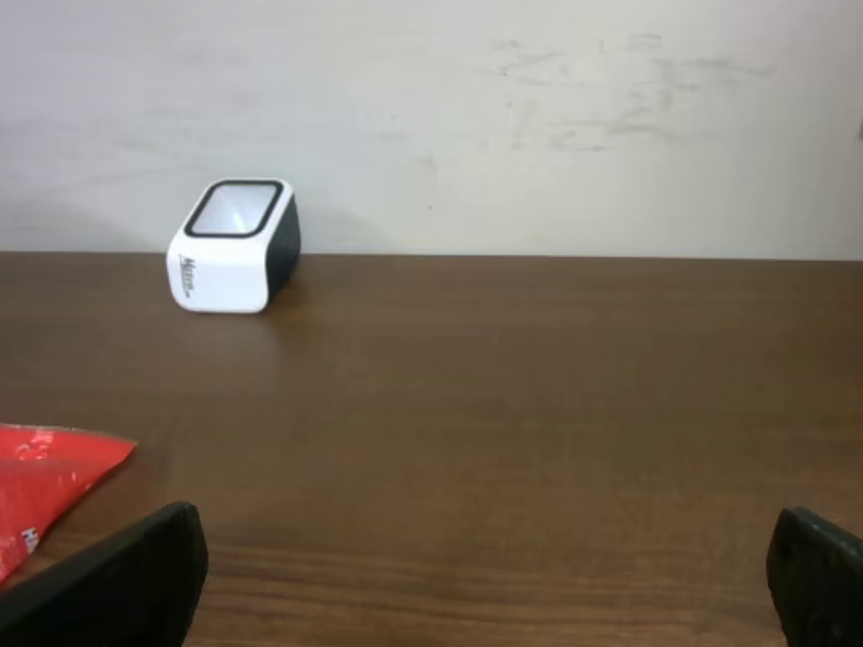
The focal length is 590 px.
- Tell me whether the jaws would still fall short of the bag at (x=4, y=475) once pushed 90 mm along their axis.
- yes
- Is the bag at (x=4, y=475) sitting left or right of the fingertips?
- Left, no doubt.
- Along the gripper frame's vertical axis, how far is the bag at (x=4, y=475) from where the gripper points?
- It's 129 mm down in the gripper's frame.
